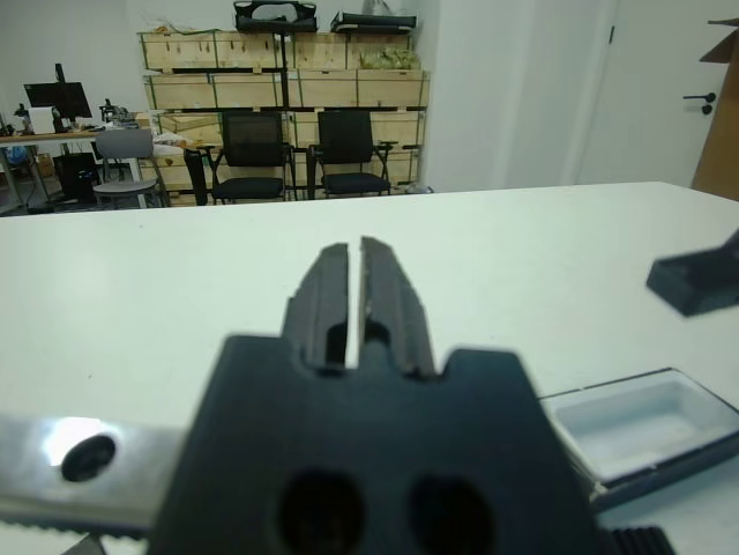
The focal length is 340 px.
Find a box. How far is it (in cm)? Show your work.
Location: (641, 422)
Edges: (628, 379), (670, 482)
Span in the image = √((670 − 628)² + (482 − 379)²) = 111 px
Actual span ≈ 5.5 cm
Distance from the camera = focal length × actual span / span in the image = 340 × 5.5 / 111 = 16.8 cm
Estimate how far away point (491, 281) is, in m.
0.341
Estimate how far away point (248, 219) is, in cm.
53.7
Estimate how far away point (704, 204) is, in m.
0.619
